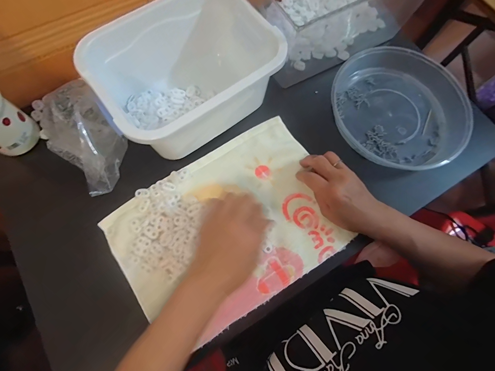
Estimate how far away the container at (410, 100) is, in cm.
43.0
